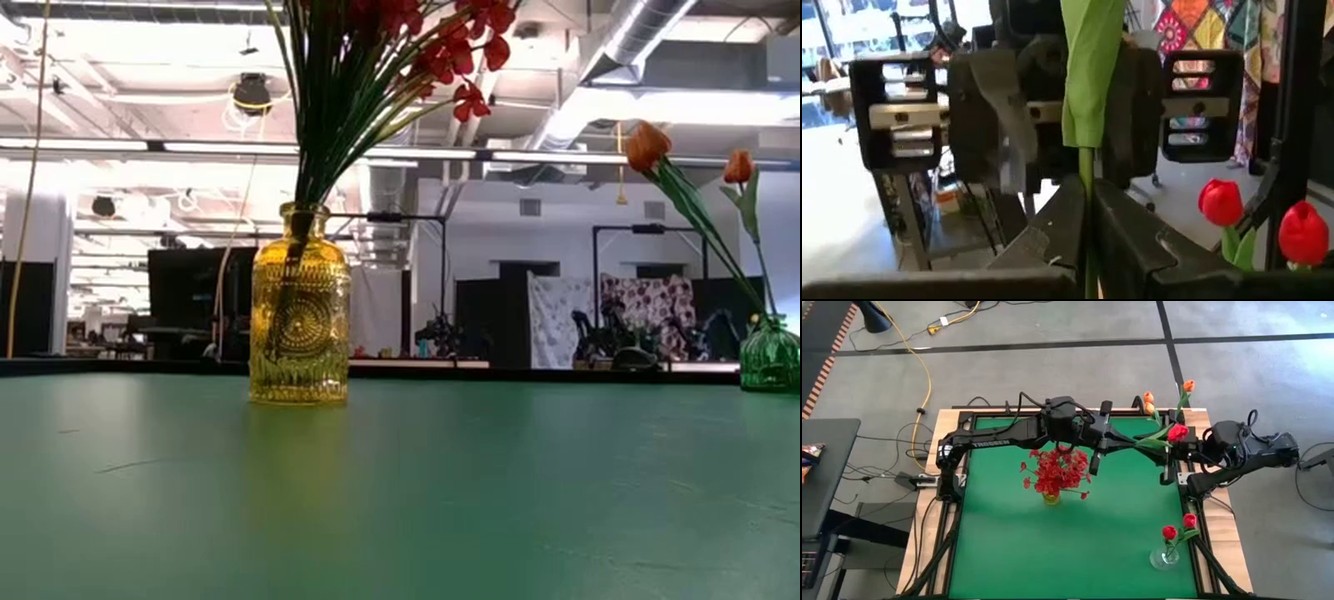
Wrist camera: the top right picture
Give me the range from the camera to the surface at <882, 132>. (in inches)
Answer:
6.9 in.
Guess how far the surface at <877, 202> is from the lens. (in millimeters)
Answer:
2929 mm.
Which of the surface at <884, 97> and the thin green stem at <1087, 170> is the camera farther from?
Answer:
The surface at <884, 97>.
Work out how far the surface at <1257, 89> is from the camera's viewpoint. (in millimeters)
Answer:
2483 mm.
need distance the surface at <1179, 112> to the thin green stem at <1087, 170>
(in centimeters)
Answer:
9.7 cm.
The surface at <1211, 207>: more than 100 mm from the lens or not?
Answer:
Yes.
